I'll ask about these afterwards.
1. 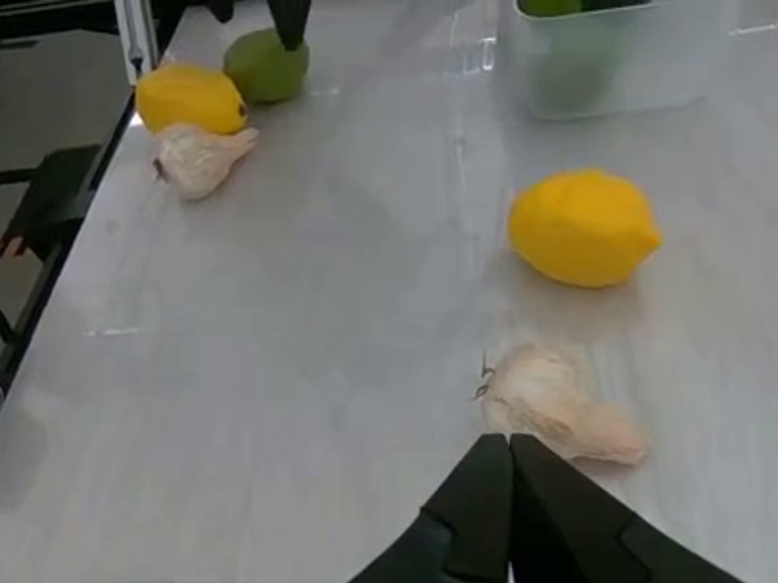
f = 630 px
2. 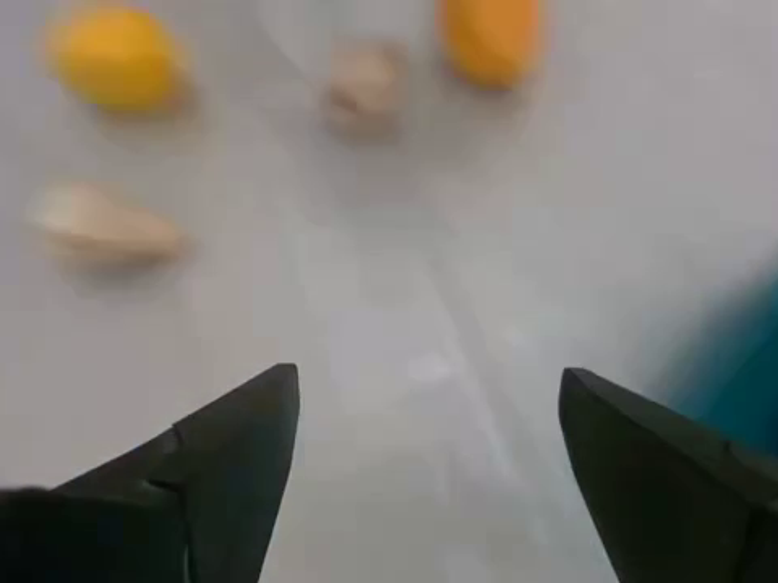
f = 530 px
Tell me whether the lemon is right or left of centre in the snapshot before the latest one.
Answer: right
